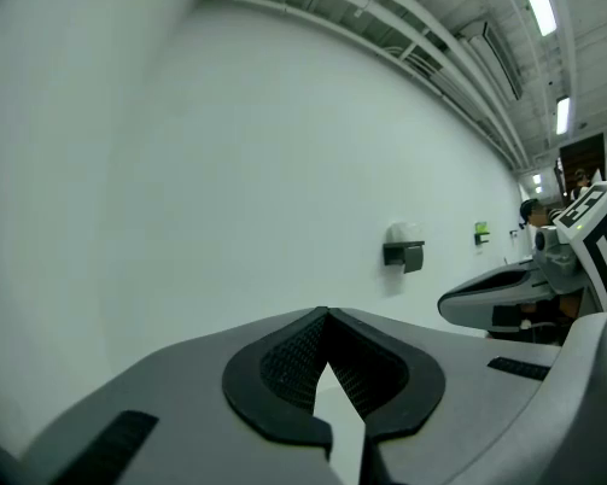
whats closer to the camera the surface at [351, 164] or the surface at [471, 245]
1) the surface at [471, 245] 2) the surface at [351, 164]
2
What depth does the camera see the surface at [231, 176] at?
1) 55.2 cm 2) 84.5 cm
1
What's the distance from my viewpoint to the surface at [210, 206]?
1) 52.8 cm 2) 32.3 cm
1
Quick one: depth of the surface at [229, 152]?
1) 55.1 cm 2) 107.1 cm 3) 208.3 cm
1
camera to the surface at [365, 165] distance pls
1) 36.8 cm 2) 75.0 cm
2
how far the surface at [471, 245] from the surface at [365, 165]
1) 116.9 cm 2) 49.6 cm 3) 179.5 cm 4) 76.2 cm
1
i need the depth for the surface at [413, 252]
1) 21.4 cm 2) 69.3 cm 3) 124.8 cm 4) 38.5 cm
2
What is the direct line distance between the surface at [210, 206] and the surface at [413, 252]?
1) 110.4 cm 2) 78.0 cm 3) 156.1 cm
2
